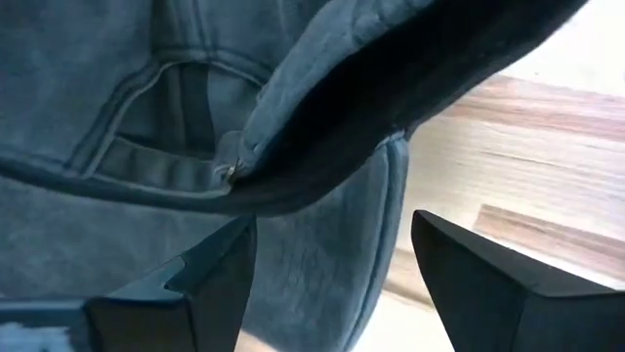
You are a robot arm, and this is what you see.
Would the spot at pixel (172,250) be farther from the viewpoint than the spot at pixel (481,181)? (yes/no)
Yes.

which of the spot at pixel (363,210) and the spot at pixel (200,329) does the camera see from farther away
The spot at pixel (363,210).

What's the range from the camera to the spot at pixel (71,318) (inches)?
Roughly 1.3 in.

i need the depth for the spot at pixel (229,137)
Use inches.
Roughly 5.0 in.

Estimate depth: the spot at pixel (241,107). Use inches.
Roughly 4.9 in.

